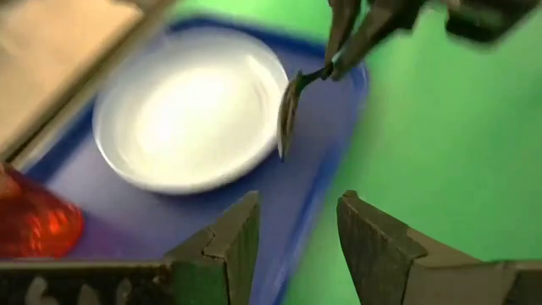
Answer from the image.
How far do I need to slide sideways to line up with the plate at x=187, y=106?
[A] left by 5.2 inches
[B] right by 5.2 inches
A

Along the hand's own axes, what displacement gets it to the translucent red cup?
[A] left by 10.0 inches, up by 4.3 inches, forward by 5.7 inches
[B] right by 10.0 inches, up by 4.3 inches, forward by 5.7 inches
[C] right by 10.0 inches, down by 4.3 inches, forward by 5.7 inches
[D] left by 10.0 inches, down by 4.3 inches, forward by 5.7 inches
D

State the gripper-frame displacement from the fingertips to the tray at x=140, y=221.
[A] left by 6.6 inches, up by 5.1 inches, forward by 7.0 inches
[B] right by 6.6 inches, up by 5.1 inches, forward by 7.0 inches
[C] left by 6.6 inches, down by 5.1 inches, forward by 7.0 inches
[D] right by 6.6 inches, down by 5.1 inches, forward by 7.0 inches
C

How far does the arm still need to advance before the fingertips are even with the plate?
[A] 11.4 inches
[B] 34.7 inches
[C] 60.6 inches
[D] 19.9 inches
A

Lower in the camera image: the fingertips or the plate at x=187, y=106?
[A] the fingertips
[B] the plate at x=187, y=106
A

